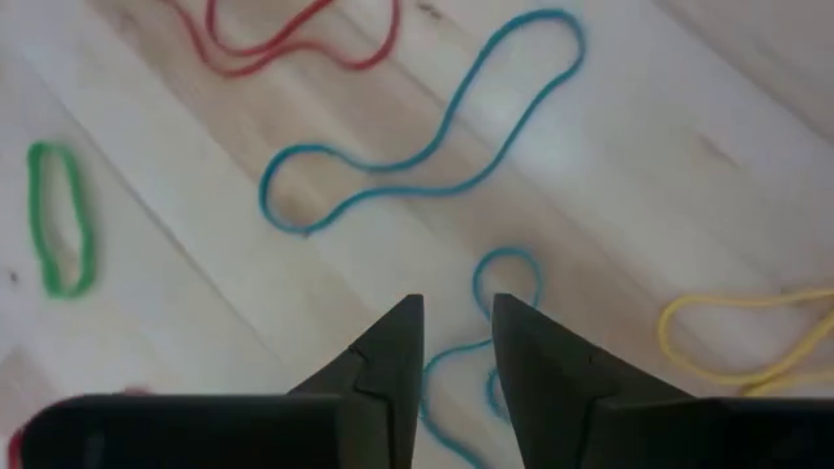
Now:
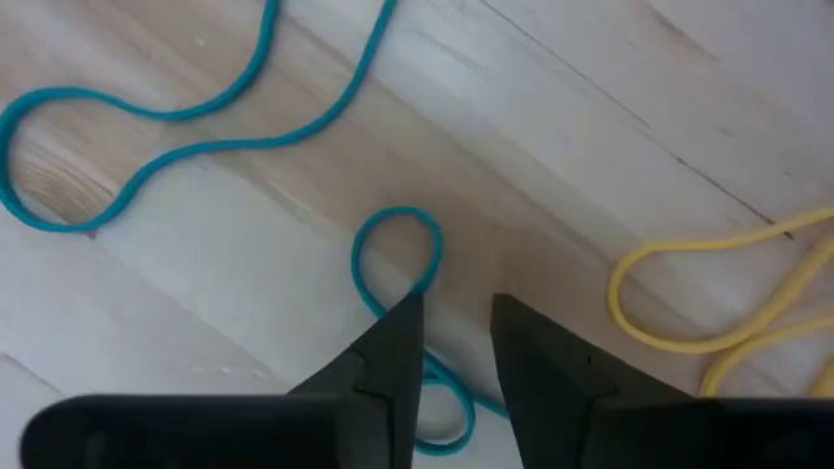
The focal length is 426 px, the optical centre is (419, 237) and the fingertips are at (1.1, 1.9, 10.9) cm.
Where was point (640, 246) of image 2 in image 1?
[683, 296]
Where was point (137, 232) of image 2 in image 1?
[337, 240]
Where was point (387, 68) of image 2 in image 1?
[518, 154]
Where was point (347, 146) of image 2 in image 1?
[483, 201]
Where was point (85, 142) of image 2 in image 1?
[316, 178]
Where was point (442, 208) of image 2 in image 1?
[542, 252]
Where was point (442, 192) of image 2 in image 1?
[543, 241]
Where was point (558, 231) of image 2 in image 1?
[622, 277]
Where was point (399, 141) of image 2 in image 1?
[518, 202]
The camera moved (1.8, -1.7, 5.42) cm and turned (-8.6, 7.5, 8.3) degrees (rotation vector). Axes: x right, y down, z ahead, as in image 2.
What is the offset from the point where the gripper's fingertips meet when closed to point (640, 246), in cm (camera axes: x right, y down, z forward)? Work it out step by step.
Same point in image 1: (683, 296)
Lens distortion: small
Without the rotation = (683, 296) rotated by (8.6, -7.5, -8.3) degrees = (611, 198)
Shift in y = 198 - 246 = -48 px
Pixels from centre = 198 - 237 = -39 px
Depth = (focal length · move down - pixels from centre · move ahead) / shift = (426 · (-1.7) - (-39) · 5.42) / (-48) = (-724.2 - (-211.38)) / (-48) = -512.82 / (-48) = 10.7 cm
Right of the camera = (x - centre x) · depth / focal length = (640 - 419) · 10.7 / 426 = 5.6 cm
Down from the camera = (y - centre y) · depth / focal length = (246 - 237) · 10.7 / 426 = 0.2 cm
From the fingertips = (right, down, depth) - fingertips = (5.6, 0.2, 10.7) - (1.1, 1.9, 10.9) = (4.5, -1.7, -0.2) cm
Between the fingers? maybe
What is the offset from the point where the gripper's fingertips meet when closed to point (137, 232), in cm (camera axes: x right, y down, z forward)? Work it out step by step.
Same point in image 1: (337, 240)
Lens distortion: small
Without the rotation = (337, 240) rotated by (8.6, -7.5, -8.3) degrees = (273, 191)
Shift in x = 273 - 137 = 136 px
Pixels from centre = 273 - 419 = -146 px
Depth = (focal length · move right - pixels from centre · move ahead) / shift = (426 · 1.8 - (-146) · 5.42) / 136 = (766.8 - (-791.32)) / 136 = 1558.12 / 136 = 11.5 cm
Right of the camera = (x - centre x) · depth / focal length = (137 - 419) · 11.5 / 426 = -7.6 cm
Down from the camera = (y - centre y) · depth / focal length = (232 - 237) · 11.5 / 426 = -0.1 cm
From the fingertips = (right, down, depth) - fingertips = (-7.6, -0.1, 11.5) - (1.1, 1.9, 10.9) = (-8.7, -2.0, 0.6) cm
Between the fingers? no
